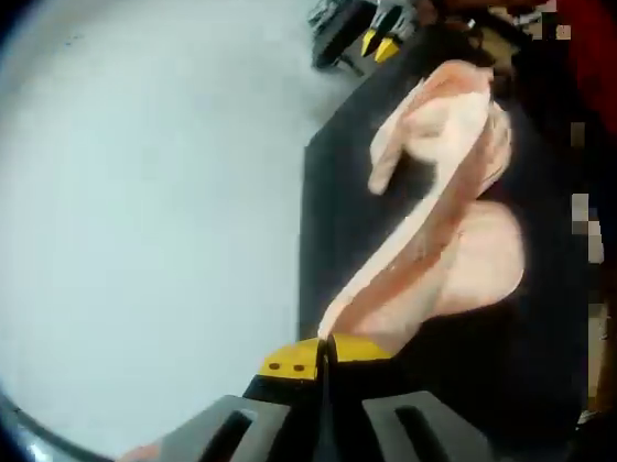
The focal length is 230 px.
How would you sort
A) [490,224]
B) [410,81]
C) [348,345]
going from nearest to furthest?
[348,345], [490,224], [410,81]

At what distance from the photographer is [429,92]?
0.260 meters

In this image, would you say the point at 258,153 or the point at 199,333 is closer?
the point at 199,333

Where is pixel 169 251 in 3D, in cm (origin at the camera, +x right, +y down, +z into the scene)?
(-39.4, 5.5, 57.3)

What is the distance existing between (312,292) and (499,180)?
523 millimetres

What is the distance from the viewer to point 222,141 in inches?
28.72

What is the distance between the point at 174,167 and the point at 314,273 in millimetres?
542

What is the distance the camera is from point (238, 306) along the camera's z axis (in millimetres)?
629

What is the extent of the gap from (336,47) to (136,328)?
1.483 metres

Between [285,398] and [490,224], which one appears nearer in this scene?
[285,398]

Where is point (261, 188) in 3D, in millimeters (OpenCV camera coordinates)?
(-157, -141, 760)

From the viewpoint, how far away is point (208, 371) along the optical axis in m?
0.531

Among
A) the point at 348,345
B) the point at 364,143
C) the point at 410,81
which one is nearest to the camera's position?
the point at 348,345

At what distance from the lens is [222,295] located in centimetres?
61.5

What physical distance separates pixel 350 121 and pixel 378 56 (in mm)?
303

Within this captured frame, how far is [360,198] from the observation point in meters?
0.504

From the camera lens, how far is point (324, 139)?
749 millimetres

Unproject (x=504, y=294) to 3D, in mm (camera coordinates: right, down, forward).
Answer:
(216, 70, 185)

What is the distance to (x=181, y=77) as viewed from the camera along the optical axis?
69.3 centimetres

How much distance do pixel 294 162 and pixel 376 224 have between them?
512 millimetres

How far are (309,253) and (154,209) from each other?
0.484 meters

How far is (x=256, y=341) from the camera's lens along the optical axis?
2.041 ft

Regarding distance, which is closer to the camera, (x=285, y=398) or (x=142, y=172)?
(x=285, y=398)
